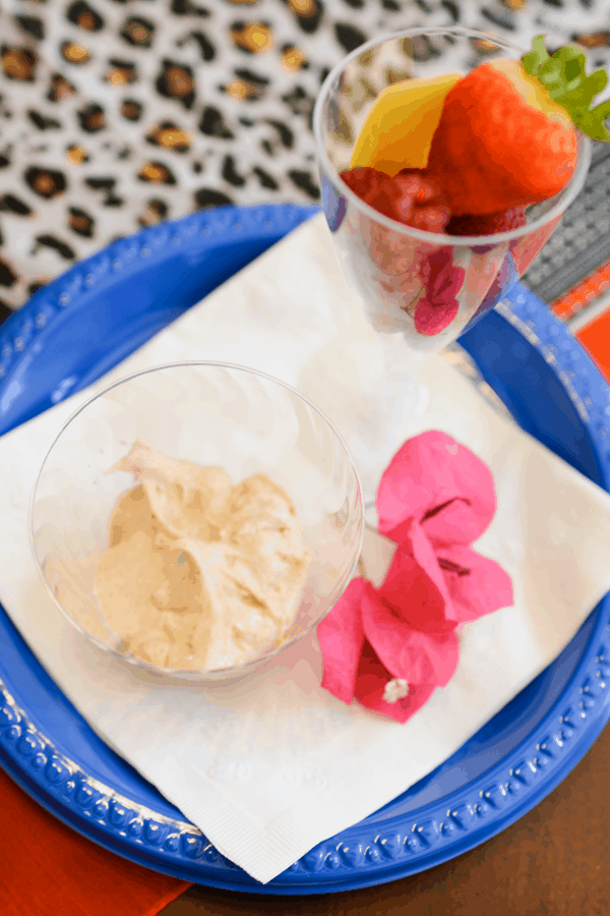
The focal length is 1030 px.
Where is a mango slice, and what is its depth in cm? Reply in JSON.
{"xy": [403, 124], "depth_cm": 23.2}
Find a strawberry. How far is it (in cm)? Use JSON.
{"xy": [500, 142], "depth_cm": 20.8}
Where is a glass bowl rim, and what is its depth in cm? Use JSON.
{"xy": [180, 671], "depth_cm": 23.1}
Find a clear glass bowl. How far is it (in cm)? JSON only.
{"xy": [203, 439], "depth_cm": 28.6}
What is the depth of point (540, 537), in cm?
27.9
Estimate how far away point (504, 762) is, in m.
0.25
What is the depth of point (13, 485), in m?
0.27
